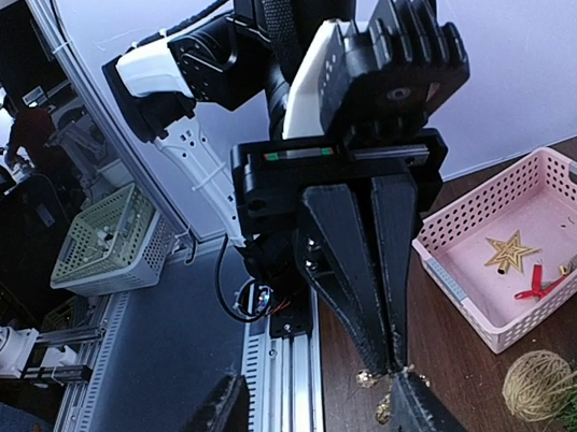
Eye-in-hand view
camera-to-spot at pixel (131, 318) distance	73.7 cm.
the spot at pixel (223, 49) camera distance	22.8 cm.
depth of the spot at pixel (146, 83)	35.2 cm.
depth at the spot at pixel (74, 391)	62.9 cm.
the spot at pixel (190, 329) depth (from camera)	64.6 cm.
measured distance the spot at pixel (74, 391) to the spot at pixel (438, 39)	85.2 cm.
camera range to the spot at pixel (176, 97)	44.7 cm.
